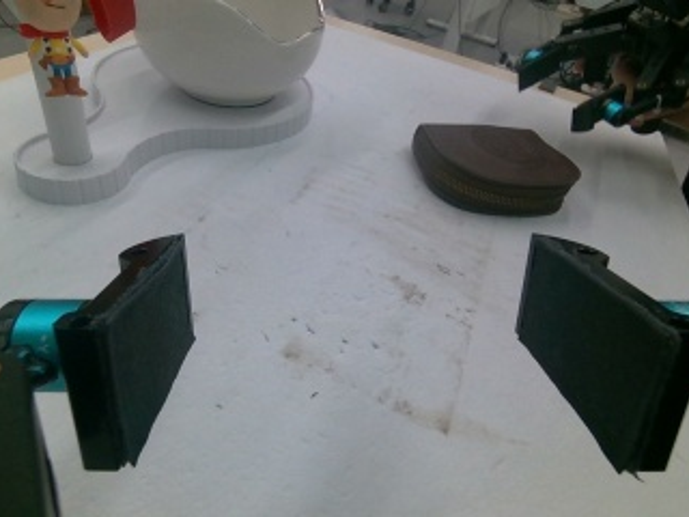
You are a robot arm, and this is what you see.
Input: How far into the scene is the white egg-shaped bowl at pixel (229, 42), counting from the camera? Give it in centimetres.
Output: 28.4 cm
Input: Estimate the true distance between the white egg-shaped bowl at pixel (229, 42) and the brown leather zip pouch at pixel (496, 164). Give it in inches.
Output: 7.4 in
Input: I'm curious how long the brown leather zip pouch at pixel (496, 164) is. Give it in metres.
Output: 0.112 m
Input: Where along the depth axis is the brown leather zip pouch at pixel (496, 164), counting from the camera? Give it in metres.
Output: 0.311 m
